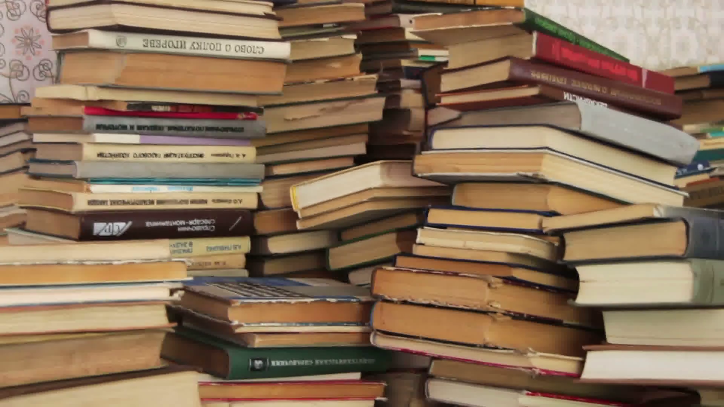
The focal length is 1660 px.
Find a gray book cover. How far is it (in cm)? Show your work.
Pixel: (176, 127)
Opposite edges: (83, 124), (266, 129)
Span in the image = sqrt((266 - 83)^2 + (129 - 124)^2) = 183 px
True span ≈ 17.3 cm
Depth = focal length * true span / span in the image = 1660 * 17.3 / 183 = 156.9 cm
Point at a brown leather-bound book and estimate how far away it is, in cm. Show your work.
Pixel: (564, 83)
Opposite edges: (447, 70), (681, 105)
Span in the image = sqrt((681 - 447)^2 + (105 - 70)^2) = 237 px
True span ≈ 20.5 cm
Depth = focal length * true span / span in the image = 1660 * 20.5 / 237 = 143.6 cm
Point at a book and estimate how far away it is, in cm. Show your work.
Pixel: (541, 172)
Opposite edges: (415, 157), (682, 194)
Span in the image = sqrt((682 - 415)^2 + (194 - 157)^2) = 270 px
True span ≈ 23.1 cm
Depth = focal length * true span / span in the image = 1660 * 23.1 / 270 = 142.0 cm
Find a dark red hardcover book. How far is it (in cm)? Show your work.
Pixel: (140, 223)
Opposite edges: (25, 225), (253, 223)
Span in the image = sqrt((253 - 25)^2 + (225 - 223)^2) = 228 px
True span ≈ 21.5 cm
Depth = focal length * true span / span in the image = 1660 * 21.5 / 228 = 156.5 cm
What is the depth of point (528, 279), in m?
1.36
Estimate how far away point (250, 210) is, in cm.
163.8
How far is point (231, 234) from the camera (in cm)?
161.5
